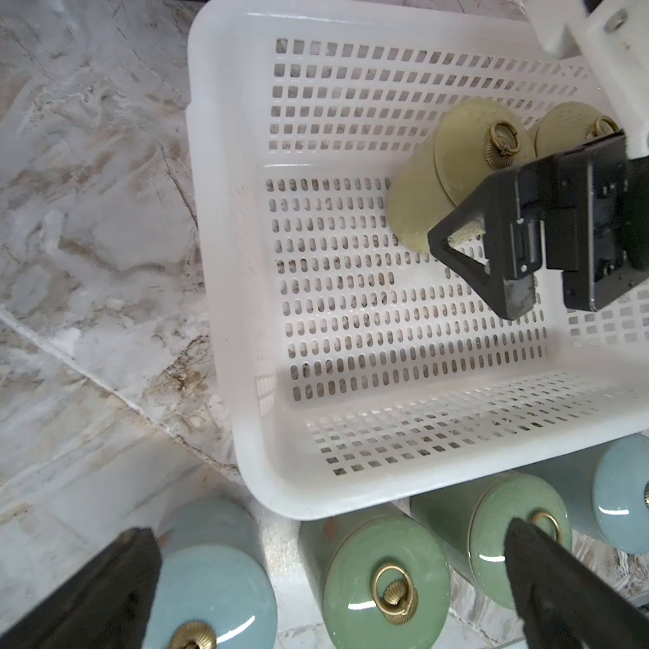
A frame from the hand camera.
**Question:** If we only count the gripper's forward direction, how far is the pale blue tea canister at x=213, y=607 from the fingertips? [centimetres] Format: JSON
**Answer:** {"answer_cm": 4.0}

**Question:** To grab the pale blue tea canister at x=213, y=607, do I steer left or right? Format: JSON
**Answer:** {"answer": "left"}

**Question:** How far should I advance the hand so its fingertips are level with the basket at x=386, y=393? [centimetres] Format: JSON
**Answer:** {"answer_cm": 18.8}

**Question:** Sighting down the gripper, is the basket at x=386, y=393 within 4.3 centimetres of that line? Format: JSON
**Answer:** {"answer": false}

